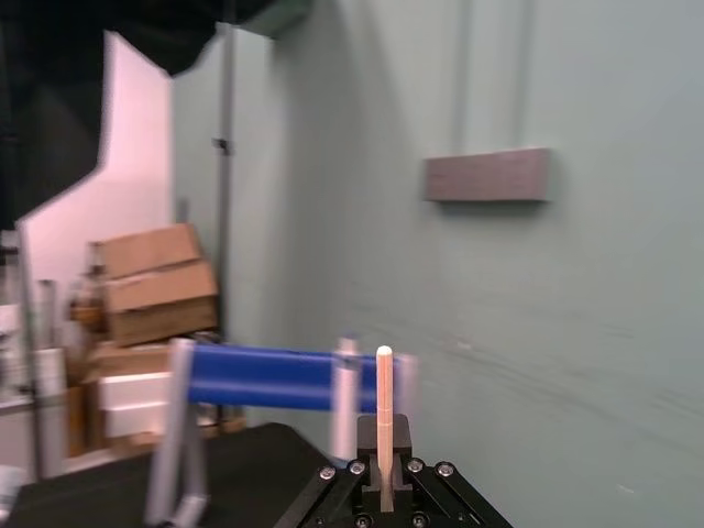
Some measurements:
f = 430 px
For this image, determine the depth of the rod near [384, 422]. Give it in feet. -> Its depth is about 0.5 ft.
